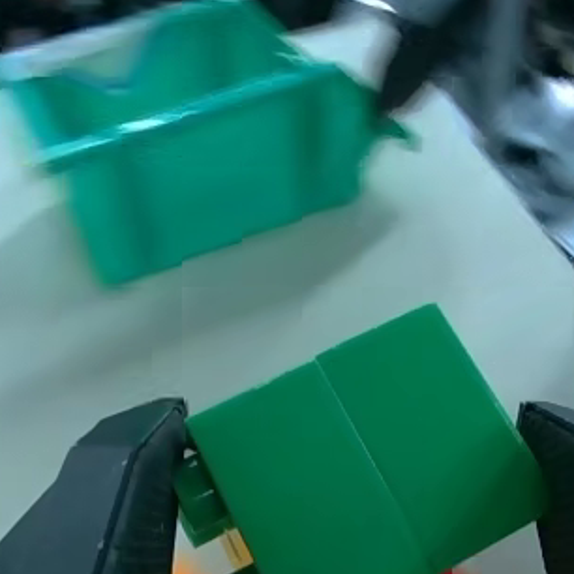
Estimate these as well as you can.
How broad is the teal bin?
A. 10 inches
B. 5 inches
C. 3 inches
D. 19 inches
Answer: B
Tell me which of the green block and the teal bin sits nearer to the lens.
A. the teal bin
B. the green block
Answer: B
